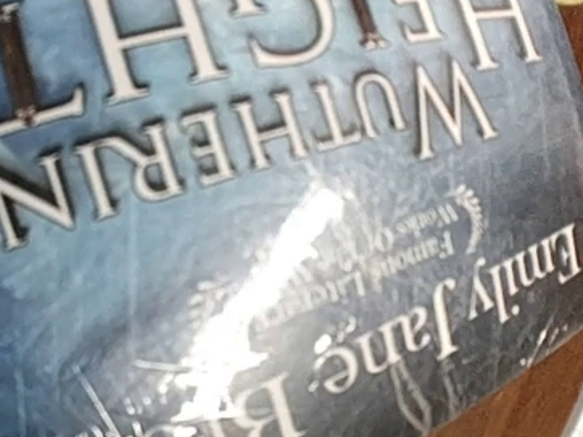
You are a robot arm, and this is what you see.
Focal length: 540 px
Query: What's the spatial distance between the surface at x=524, y=313 and the surface at x=432, y=94?
Result: Roughly 43 millimeters in a straight line.
Query: Depth estimate for the surface at x=432, y=94, please.
Result: Close to 87 millimeters.
Query: please estimate depth for the surface at x=269, y=262
Result: 73 millimeters, roughly.
Query: What's the camera's distance to the surface at x=524, y=313?
Result: Roughly 95 millimeters.
Query: Distance of the surface at x=430, y=399 from the lens?
Result: I'd say 85 millimeters.
Query: i need the depth for the surface at x=353, y=387
Result: About 79 millimeters from the camera.
